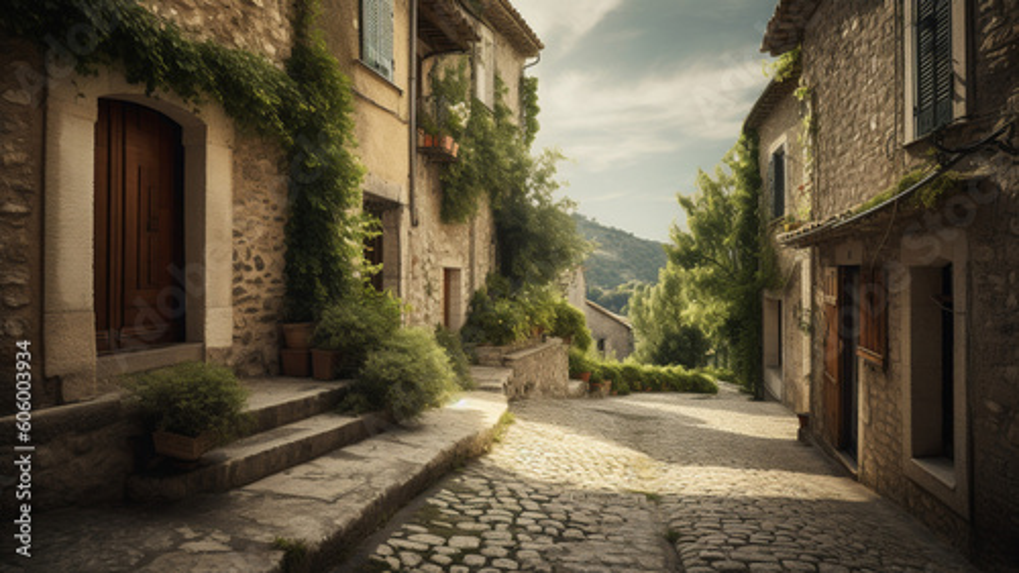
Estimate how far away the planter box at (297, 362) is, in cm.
559.0
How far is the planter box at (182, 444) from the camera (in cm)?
315.2
